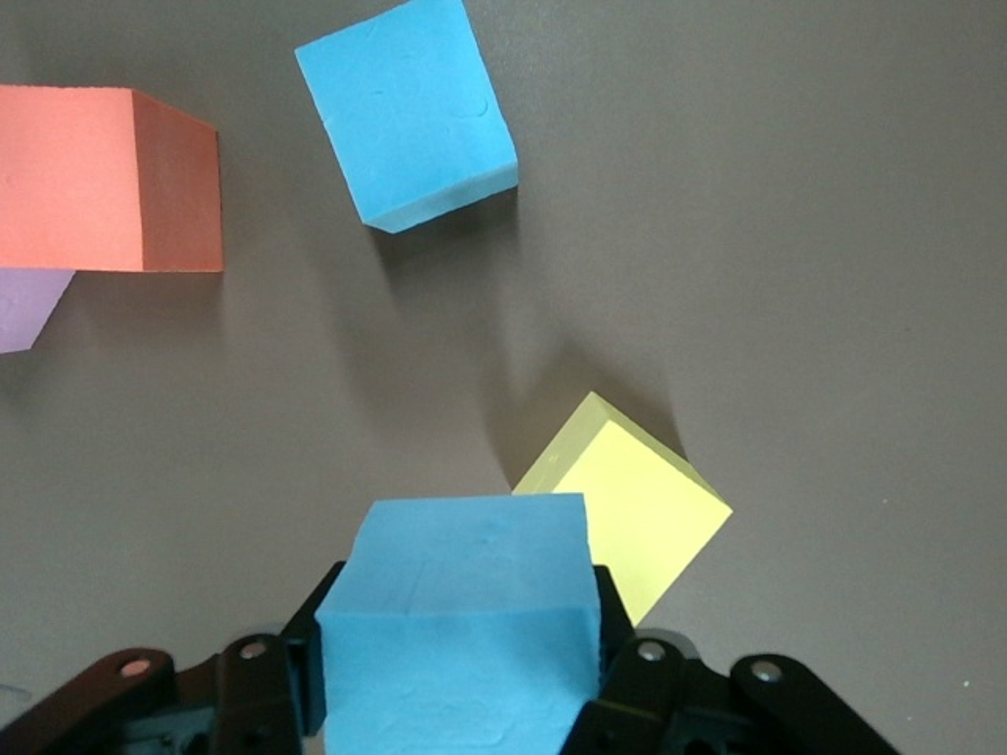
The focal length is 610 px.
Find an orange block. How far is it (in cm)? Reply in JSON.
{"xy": [103, 180], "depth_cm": 21.0}
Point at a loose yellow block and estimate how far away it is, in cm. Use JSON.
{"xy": [630, 510], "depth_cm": 23.1}
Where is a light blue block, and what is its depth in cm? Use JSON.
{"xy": [464, 604], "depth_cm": 12.3}
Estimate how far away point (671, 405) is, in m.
0.285
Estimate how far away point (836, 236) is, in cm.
27.1
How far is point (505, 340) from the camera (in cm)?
28.0
